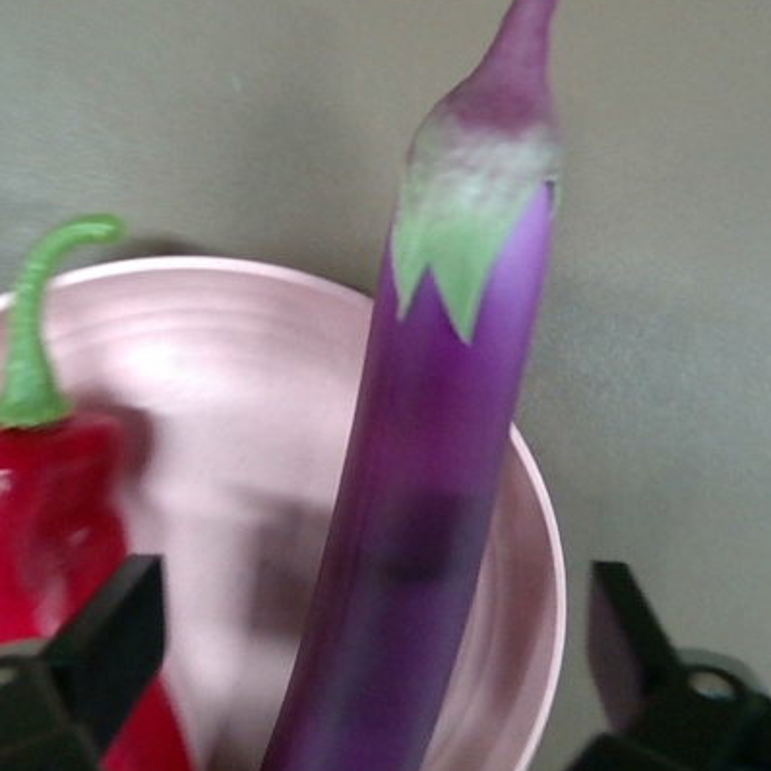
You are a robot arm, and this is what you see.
Operator question: how far should I jog the arm left/right and up/down to center on the red chili pepper at [24, 516]? I need it in cm.
Answer: Left 7.6 centimeters / up 2.0 centimeters
how far away is the red chili pepper at [24, 516] from the camera in this shot
I need it in cm.
Answer: 16.2 centimeters
